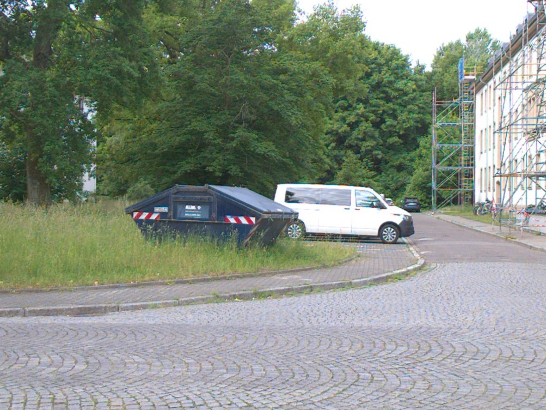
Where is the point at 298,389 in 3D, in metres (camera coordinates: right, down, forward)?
(0.19, 1.37, 6.88)

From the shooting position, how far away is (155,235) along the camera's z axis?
1689 cm

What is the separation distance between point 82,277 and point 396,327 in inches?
275

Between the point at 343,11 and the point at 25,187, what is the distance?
2650cm

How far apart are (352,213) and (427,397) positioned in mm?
25032

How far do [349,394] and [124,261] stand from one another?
1009 centimetres

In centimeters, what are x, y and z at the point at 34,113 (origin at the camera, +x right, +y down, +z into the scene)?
(-900, -328, 3295)

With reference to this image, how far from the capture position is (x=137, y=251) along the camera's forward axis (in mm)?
16954

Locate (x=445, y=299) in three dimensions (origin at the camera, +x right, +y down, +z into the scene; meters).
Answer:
(2.63, 1.37, 13.47)

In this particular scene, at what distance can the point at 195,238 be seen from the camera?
18.0 metres

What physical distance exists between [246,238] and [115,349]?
9823 mm

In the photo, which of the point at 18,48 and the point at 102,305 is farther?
the point at 18,48

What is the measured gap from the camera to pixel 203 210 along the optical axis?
1883 cm

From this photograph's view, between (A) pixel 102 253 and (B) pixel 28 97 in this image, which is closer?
(A) pixel 102 253

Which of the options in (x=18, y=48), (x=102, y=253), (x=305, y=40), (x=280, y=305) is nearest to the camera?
(x=280, y=305)

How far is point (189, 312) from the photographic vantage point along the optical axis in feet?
40.2

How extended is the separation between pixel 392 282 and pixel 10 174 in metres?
30.7

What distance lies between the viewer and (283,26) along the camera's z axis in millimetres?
56967

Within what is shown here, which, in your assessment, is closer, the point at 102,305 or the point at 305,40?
the point at 102,305

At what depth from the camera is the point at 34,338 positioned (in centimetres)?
943

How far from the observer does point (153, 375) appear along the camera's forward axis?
24.4 feet

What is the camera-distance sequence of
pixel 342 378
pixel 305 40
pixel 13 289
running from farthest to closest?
pixel 305 40, pixel 13 289, pixel 342 378

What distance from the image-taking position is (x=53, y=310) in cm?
1287
